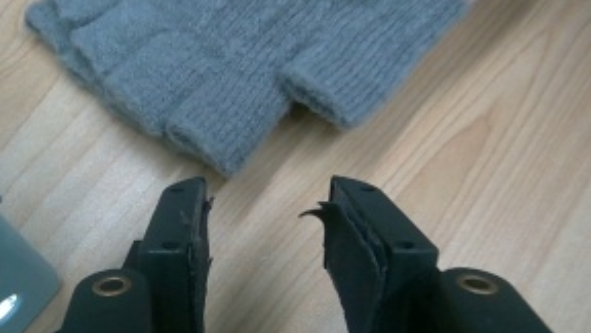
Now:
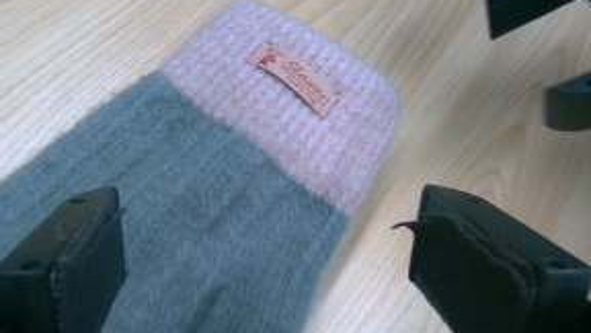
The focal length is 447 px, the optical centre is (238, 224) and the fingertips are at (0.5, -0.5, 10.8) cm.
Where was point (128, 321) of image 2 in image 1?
[222, 56]
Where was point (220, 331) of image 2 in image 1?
[306, 66]
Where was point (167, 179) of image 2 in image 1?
out of view
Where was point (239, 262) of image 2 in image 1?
[337, 22]
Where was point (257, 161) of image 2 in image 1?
out of view
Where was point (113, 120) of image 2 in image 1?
out of view
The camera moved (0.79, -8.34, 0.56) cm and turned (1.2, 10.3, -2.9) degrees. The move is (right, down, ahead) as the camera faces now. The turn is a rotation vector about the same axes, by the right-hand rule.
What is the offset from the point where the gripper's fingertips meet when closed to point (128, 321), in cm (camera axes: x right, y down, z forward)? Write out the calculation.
Match in image 1: (222, 56)
Lens distortion: small
With the camera's turn undone = (222, 56) rotated by (-1.2, -10.3, 2.9) degrees = (149, 61)
Parallax in y = 61 − 321 = -260 px
Pixels from centre = 61 − 224 = -163 px
Depth = (focal length × move down − pixels from centre × move ahead) / parallax = (447 × (-8.34) − (-163) × 0.56) / (-260) = (-3727.98 − (-91.28)) / (-260) = -3636.7 / (-260) = 14.0 cm
Right of the camera = (x − centre x) × depth / focal length = (128 − 238) × 14.0 / 447 = -3.4 cm
Down from the camera = (y − centre y) × depth / focal length = (321 − 224) × 14.0 / 447 = 3.0 cm
Offset = (right, down, depth) − fingertips = (-3.4, 3.0, 14.0) − (0.5, -0.5, 10.8) = (-3.9, 3.5, 3.2) cm
Between the fingers? no
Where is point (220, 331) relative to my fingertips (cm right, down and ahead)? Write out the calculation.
Match in image 1: (306, 66)
Lens distortion: small
With the camera's turn undone = (306, 66) rotated by (-1.2, -10.3, 2.9) degrees = (232, 80)
Parallax in y = 80 − 331 = -251 px
Pixels from centre = 80 − 224 = -144 px
Depth = (focal length × move down − pixels from centre × move ahead) / parallax = (447 × (-8.34) − (-144) × 0.56) / (-251) = (-3727.98 − (-80.64)) / (-251) = -3647.34 / (-251) = 14.5 cm
Right of the camera = (x − centre x) × depth / focal length = (220 − 238) × 14.5 / 447 = -0.6 cm
Down from the camera = (y − centre y) × depth / focal length = (331 − 224) × 14.5 / 447 = 3.5 cm
Offset = (right, down, depth) − fingertips = (-0.6, 3.5, 14.5) − (0.5, -0.5, 10.8) = (-1.1, 4.0, 3.7) cm
Between the fingers? no
